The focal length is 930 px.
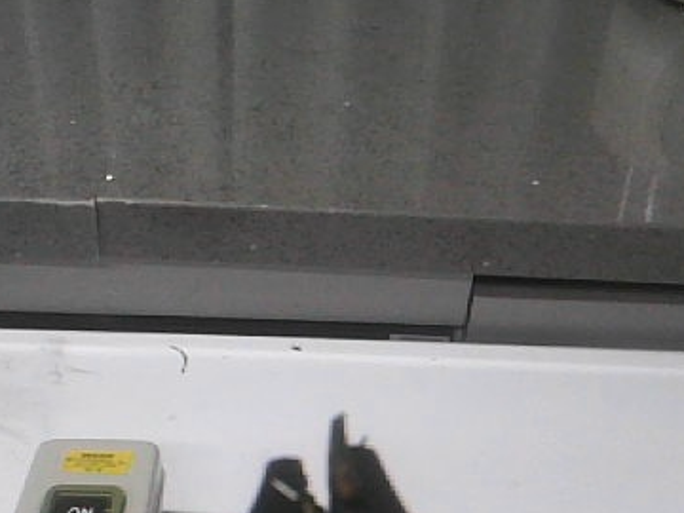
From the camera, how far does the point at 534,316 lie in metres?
0.590

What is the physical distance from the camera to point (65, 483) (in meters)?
0.396

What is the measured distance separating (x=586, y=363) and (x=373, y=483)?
50.4 centimetres

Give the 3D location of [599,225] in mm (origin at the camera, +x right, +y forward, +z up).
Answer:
(146, 538, 18)

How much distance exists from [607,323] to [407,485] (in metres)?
0.189

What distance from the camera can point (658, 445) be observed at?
20.50 inches

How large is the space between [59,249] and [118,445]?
0.519ft

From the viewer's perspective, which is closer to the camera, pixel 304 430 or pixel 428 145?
pixel 304 430

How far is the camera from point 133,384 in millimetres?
532

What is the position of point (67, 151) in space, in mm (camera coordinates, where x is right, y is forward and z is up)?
(-169, 573, 65)

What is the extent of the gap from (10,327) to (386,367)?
23.3cm

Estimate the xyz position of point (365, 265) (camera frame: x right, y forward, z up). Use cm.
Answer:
(1.4, 54.8, -0.5)

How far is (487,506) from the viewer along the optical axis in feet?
1.550

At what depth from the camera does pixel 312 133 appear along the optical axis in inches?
24.53

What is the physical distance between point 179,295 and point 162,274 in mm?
19

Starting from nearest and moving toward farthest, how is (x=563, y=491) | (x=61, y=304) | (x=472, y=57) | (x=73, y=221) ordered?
1. (x=563, y=491)
2. (x=73, y=221)
3. (x=61, y=304)
4. (x=472, y=57)

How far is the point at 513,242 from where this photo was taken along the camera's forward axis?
1.777 feet

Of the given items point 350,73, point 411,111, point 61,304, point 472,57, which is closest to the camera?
point 61,304

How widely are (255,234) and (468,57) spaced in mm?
317

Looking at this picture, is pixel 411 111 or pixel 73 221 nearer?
pixel 73 221

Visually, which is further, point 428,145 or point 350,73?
point 350,73

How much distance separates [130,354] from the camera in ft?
1.825

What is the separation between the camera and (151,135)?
0.603 meters
